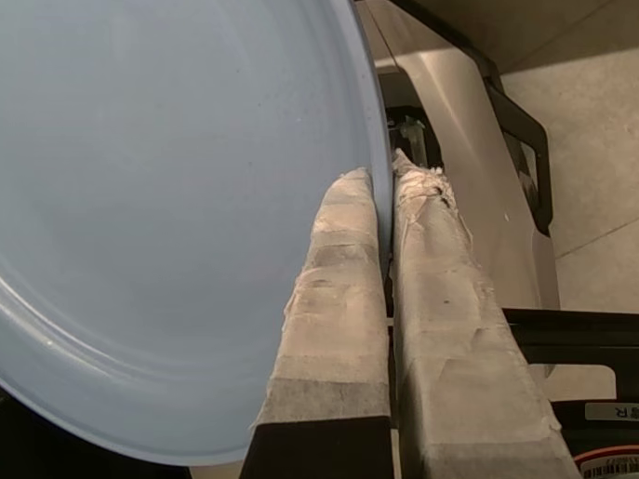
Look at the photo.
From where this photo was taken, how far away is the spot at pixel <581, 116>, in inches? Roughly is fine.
Depth: 40 inches.
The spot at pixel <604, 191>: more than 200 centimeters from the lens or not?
no
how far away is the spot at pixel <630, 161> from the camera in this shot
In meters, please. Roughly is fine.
1.03 meters from the camera.
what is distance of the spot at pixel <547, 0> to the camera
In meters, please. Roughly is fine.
Close to 0.97 meters.
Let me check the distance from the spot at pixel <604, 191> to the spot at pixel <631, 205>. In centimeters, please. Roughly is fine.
Approximately 5 centimeters.
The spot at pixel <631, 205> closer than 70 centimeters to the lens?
no
